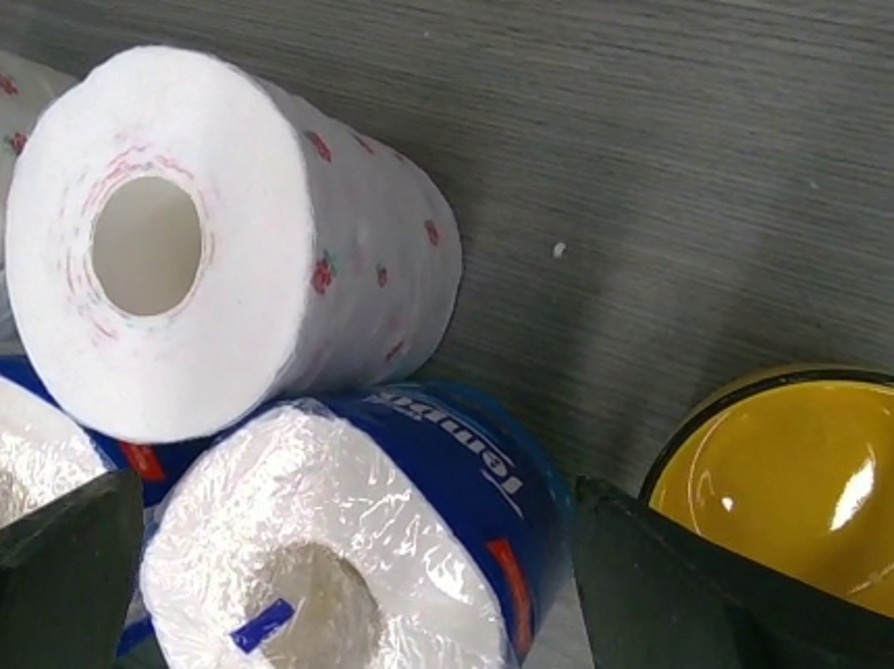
Does the flower-printed paper towel roll at (x=221, y=252) measure less than 5 cm from side to side? Answer yes or no.
Answer:
No
Figure out whether the yellow cup at (x=863, y=485) or the flower-printed paper towel roll at (x=221, y=252) is nearer the camera. Reply in plain English.
Answer:
The flower-printed paper towel roll at (x=221, y=252) and the yellow cup at (x=863, y=485) differ in depth, and the closer of them is the flower-printed paper towel roll.
I need the length of the flower-printed paper towel roll at (x=221, y=252). Reply in plain English.
Answer:
End to end, the flower-printed paper towel roll at (x=221, y=252) spans about 13.6 cm.
Find the distance between the flower-printed paper towel roll at (x=221, y=252) and the yellow cup at (x=863, y=485). Reply in plain English.
Answer:
Going straight from the flower-printed paper towel roll at (x=221, y=252) to the yellow cup at (x=863, y=485) covers 20.6 cm.
